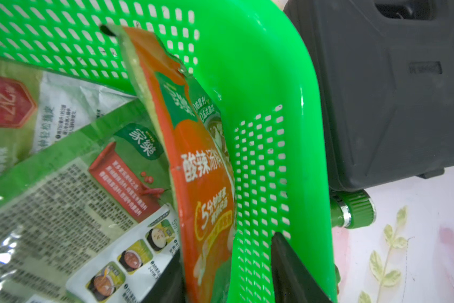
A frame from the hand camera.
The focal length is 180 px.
State which side of the image the black case @ (403,70) should be moved toward to align with the gripper. -> left
left or right: which way does the green packet @ (78,226) go to reach the black case @ (403,70)? -> right
If the robot picked up the green packet @ (78,226) and carried it over to the black case @ (403,70), would it move up or down in the image? -> up
